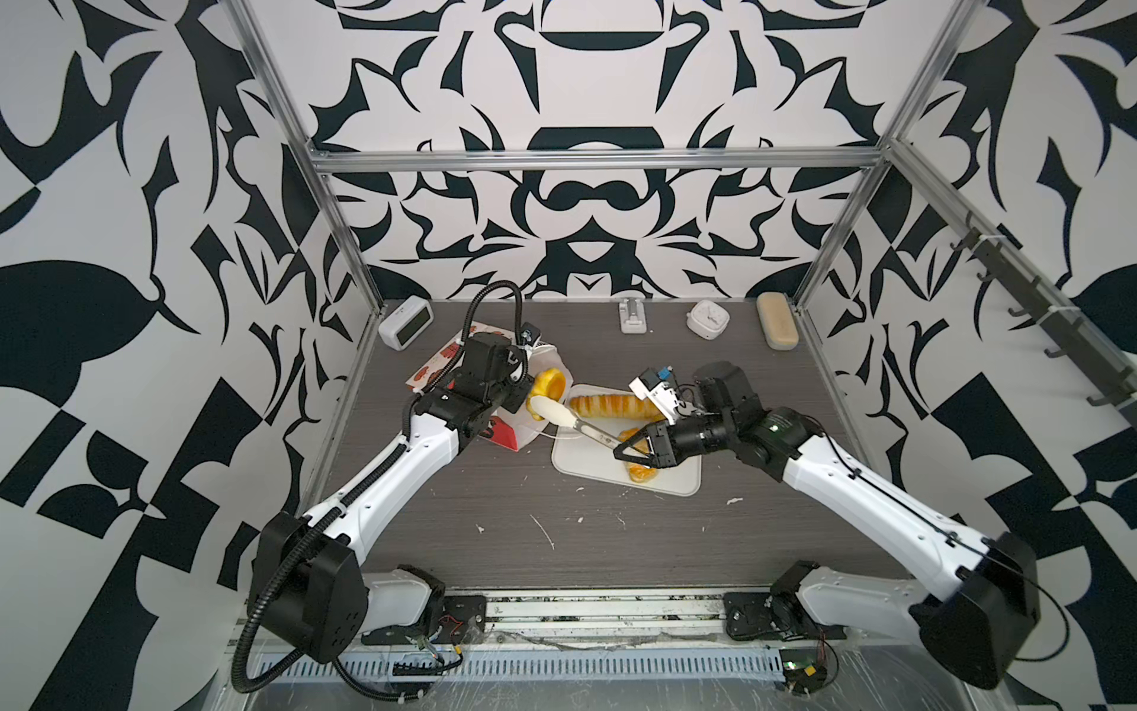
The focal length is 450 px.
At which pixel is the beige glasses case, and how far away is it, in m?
(780, 328), 1.125 m
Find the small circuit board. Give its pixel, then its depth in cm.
(803, 667), 71.4 cm
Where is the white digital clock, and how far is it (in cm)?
(404, 327), 108.7 cm
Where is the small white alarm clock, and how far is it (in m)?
(707, 319), 1.150 m
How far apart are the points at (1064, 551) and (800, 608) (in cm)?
35.8
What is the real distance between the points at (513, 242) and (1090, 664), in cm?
120.1
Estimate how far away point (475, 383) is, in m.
0.622
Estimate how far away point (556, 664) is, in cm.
71.3
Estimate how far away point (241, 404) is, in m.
0.784
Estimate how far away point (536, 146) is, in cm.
93.0
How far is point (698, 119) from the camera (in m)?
0.905
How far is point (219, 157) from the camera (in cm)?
72.6
